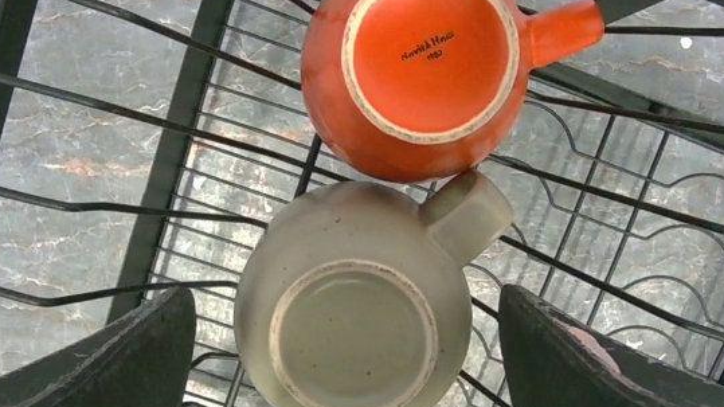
- From the camera's view, is the gripper positioned to the right of the orange cup at [423, 44]?
- no
- In the camera image, is the beige cup at [352, 293] up or down from the orange cup at [423, 44]?
- down
- Is 7 centimetres of forward travel enough to carry the fingertips beyond the point where they line up with the orange cup at [423, 44]?
- yes
